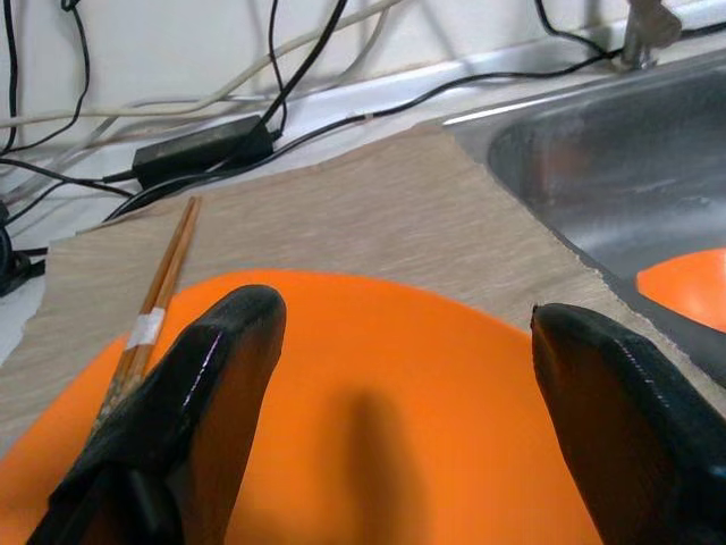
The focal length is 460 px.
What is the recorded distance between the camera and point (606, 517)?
0.074 metres

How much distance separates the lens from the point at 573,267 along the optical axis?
24.7cm

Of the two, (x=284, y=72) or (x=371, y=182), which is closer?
(x=371, y=182)

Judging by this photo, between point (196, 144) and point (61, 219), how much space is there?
145 mm

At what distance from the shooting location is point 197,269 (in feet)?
1.007

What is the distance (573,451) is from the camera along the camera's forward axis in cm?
8.5

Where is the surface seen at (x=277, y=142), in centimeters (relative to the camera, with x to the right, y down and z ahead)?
(-9.4, -13.5, 48.5)

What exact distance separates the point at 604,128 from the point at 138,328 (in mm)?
472

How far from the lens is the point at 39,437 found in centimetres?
20.8

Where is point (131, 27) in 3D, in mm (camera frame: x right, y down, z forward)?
(-225, -232, 436)

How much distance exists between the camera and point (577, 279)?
23.8 cm

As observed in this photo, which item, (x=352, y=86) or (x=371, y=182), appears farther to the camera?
(x=352, y=86)

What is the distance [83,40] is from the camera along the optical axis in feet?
1.428

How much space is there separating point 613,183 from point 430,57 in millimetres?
248

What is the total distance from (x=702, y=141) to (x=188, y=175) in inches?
21.67

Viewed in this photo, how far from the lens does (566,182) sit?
49.5 cm

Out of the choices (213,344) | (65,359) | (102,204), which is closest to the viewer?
(213,344)

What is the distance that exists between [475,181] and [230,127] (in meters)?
0.265

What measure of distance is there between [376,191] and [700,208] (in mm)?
428

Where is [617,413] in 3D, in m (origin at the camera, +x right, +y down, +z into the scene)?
(0.038, 0.022, 0.070)

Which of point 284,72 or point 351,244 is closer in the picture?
point 351,244

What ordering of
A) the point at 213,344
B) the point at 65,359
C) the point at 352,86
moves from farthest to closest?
the point at 352,86 → the point at 65,359 → the point at 213,344

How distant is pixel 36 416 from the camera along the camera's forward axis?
0.753ft
